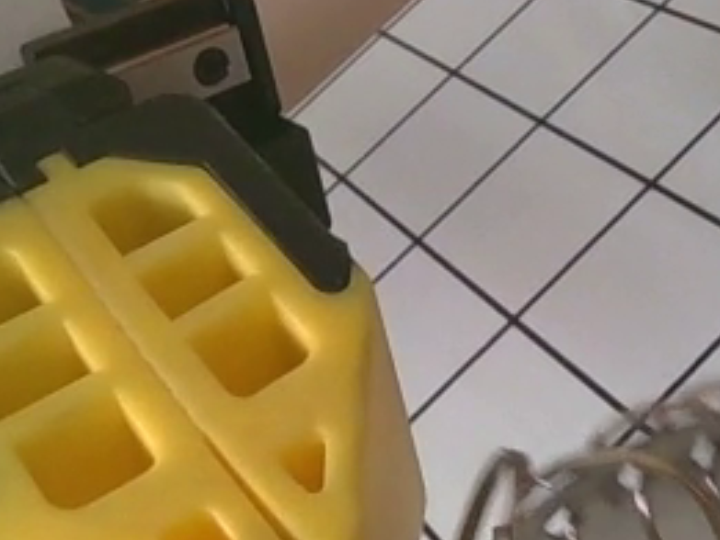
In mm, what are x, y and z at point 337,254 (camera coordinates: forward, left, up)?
(124, 2, 2)

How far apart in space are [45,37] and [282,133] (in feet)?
0.134

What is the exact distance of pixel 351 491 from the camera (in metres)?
0.103

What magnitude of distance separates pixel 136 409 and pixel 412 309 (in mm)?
488

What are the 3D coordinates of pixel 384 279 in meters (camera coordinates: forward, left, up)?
(0.620, -0.015, -0.006)

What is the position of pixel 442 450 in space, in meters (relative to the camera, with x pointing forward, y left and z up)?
(0.521, -0.040, -0.087)

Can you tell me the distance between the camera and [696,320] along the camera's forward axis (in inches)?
19.00

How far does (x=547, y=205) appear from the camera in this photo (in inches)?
22.92

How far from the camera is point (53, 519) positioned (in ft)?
0.330

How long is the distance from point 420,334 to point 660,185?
0.147 metres

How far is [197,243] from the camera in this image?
0.412 feet

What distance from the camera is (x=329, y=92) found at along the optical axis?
777 millimetres

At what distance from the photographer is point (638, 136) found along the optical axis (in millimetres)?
577

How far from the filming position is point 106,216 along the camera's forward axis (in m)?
0.130

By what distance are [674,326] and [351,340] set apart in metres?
0.399

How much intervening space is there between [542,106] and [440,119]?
2.88 inches

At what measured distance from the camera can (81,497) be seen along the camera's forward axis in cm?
10.8

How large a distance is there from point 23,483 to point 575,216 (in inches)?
19.22
